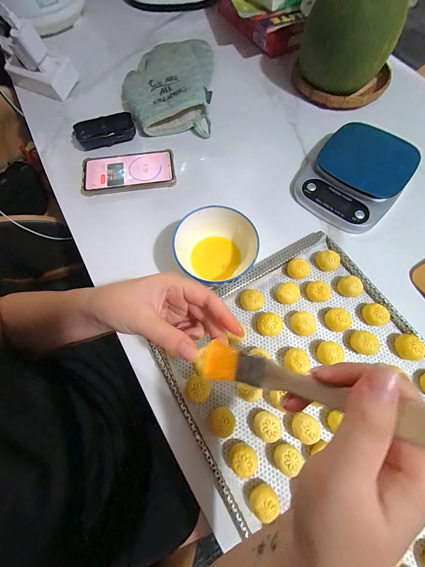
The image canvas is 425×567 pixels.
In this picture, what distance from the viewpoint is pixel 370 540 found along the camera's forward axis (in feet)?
0.319

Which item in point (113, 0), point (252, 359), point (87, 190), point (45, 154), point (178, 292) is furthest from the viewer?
point (113, 0)

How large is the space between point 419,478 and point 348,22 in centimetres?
62.9

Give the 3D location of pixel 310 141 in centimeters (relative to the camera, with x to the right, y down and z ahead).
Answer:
(18.6, -26.9, 44.6)

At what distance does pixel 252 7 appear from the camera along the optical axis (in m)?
0.491

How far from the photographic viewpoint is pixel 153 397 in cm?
28.5

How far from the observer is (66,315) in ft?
0.781

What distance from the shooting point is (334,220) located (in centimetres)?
37.6

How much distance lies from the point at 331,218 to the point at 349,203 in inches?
1.45

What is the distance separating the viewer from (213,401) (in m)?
0.280

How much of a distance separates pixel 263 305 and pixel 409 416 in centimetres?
21.9

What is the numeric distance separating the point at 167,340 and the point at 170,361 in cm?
13.1

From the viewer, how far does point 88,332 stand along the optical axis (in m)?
0.256

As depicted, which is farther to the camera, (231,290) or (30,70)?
(30,70)

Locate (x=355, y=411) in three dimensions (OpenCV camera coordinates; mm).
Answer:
(70, 64, 111)

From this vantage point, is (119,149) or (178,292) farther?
(119,149)

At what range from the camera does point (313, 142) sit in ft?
1.465

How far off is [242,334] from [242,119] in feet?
1.434

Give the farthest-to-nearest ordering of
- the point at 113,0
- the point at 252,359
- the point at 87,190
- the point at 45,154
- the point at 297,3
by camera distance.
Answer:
the point at 113,0, the point at 297,3, the point at 45,154, the point at 87,190, the point at 252,359

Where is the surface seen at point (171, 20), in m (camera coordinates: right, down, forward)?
(-0.110, -0.688, 0.615)

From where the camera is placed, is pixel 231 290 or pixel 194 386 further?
pixel 231 290

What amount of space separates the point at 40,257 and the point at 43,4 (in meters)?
0.577

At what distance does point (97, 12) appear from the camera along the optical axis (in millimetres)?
609
